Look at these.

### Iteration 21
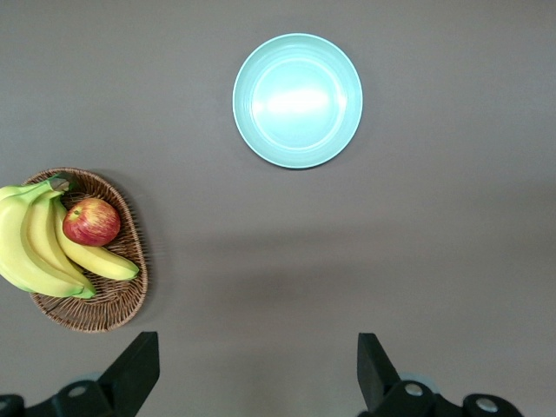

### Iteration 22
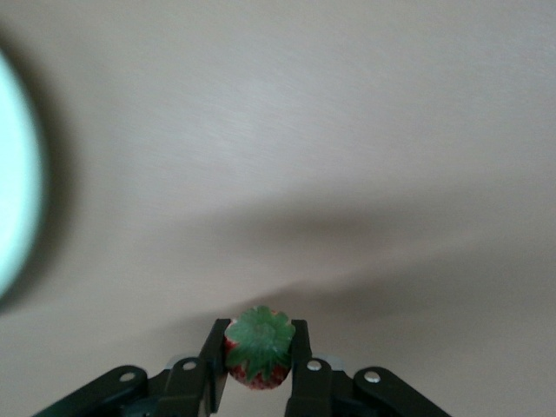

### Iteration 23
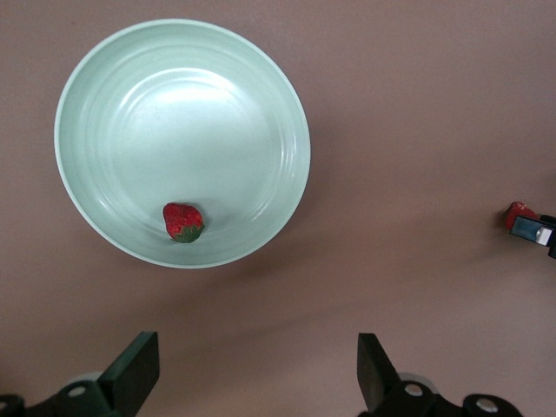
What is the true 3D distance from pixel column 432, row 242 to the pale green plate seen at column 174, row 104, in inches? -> 11.6
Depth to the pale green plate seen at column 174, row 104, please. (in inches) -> 10.8
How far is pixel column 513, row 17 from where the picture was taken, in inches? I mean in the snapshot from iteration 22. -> 6.9
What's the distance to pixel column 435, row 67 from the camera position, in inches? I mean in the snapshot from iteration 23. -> 12.2
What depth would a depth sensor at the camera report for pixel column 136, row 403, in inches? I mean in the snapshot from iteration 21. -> 5.1
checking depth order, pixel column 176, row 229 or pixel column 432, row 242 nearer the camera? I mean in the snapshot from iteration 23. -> pixel column 176, row 229
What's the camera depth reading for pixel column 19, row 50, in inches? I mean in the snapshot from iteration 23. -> 9.8
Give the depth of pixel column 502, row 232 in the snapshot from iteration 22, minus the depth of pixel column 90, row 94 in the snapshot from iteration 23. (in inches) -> -2.6
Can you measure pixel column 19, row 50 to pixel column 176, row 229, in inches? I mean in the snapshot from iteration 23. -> 6.9
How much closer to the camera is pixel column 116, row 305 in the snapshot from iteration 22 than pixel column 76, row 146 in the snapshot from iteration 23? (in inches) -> 2.4
